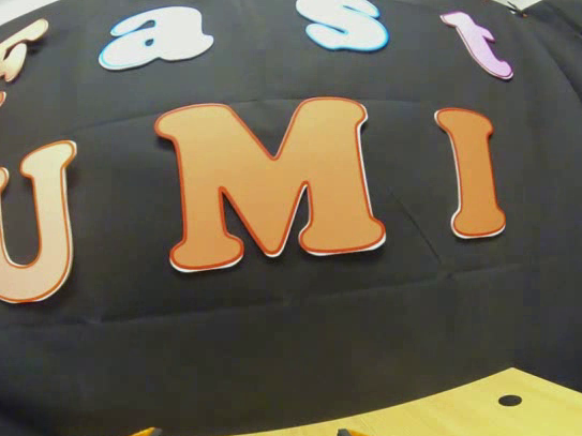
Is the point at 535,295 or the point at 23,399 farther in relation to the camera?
the point at 535,295

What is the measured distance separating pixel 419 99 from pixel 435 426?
0.787m

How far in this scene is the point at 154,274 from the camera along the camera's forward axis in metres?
0.573

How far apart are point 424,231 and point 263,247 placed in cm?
32.8

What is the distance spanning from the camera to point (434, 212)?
2.174 ft

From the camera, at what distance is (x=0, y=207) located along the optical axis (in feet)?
1.765

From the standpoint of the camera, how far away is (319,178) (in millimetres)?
626

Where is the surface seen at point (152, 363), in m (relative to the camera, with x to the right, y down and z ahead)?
(-0.263, 0.310, 0.559)

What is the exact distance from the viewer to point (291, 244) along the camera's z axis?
619mm

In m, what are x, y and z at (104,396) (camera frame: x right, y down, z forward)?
(-0.380, 0.403, 0.533)

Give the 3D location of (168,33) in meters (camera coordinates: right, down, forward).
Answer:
(-0.249, -0.498, 0.646)

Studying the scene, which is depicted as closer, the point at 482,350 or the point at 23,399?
the point at 23,399

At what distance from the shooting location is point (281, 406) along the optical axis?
59.8 centimetres

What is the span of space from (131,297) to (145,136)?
1.148 feet

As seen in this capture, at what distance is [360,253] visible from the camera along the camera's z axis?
2.102 feet

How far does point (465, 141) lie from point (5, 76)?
1.132m

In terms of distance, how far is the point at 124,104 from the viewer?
2.002 ft

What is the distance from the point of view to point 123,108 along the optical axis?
60.8 cm

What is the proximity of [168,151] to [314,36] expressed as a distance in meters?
0.441

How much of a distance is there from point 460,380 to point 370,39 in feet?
3.067
